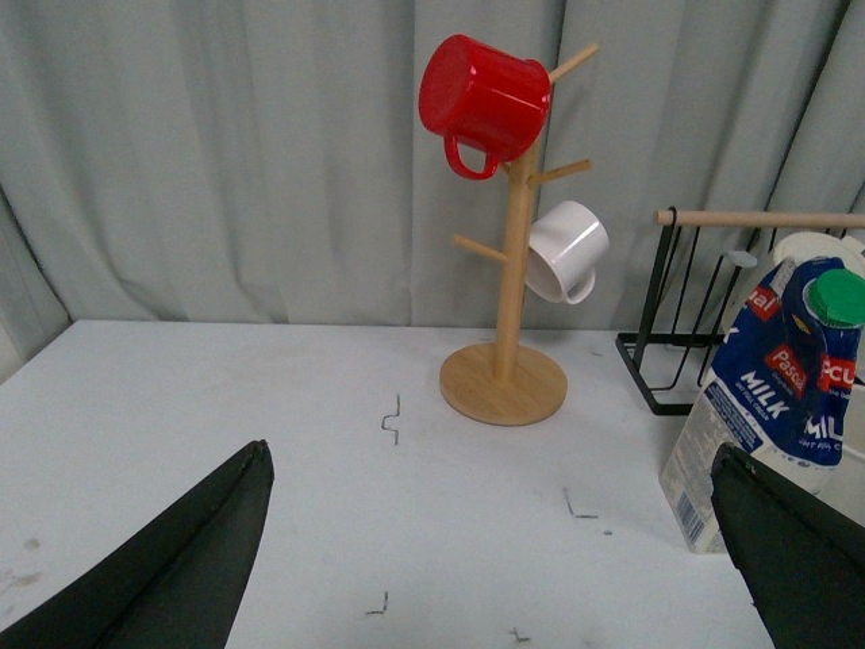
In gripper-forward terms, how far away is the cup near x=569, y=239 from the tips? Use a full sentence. The approach-axis offset between the TCP and the cup near x=569, y=239 is 0.367 m.
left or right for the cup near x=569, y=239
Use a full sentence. With the gripper as reference, the cup near x=569, y=239 sits to the right.
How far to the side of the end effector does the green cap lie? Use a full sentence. Relative to the jaws, the side-to-side position of the green cap is 0.206 m to the right.
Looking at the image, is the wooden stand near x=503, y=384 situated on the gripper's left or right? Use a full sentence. Relative to my fingers, the wooden stand near x=503, y=384 is on my right.
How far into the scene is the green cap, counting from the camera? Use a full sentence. The green cap appears at a camera distance of 0.284 m.
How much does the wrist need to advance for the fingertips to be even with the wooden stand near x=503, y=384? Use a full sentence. Moving straight along its axis, the tool tip reaches the level of the wooden stand near x=503, y=384 after 0.353 m.
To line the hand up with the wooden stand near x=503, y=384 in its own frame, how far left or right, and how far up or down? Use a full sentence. The in-plane displacement from the gripper axis to the wooden stand near x=503, y=384 amounts to 0.060 m to the right and 0.237 m down.
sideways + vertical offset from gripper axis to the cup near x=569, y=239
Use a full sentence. To center the cup near x=569, y=239 on the tool axis, the gripper moves 0.110 m to the right and 0.094 m down.
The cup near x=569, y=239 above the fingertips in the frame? Yes.
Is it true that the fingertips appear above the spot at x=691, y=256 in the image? No.
